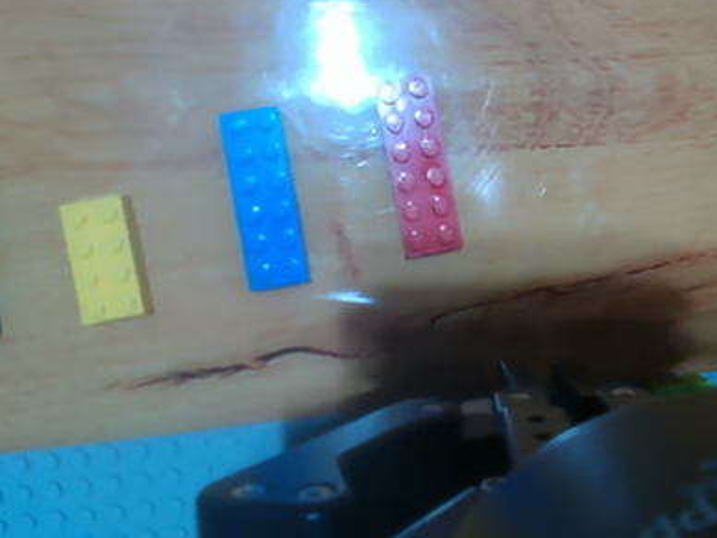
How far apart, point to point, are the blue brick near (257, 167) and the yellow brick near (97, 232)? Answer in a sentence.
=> The straight-line distance between the blue brick near (257, 167) and the yellow brick near (97, 232) is 4.5 centimeters.
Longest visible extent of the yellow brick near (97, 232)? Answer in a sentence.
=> Lengthwise, the yellow brick near (97, 232) comes in at around 3.2 centimeters.
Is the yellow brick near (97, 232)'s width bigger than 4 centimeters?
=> nope
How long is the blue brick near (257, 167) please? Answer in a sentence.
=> Based on the photo, the length of the blue brick near (257, 167) is estimated at 4.8 centimeters.
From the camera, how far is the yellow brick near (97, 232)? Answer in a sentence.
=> From where the picture was taken, the yellow brick near (97, 232) is about 22.1 centimeters away.
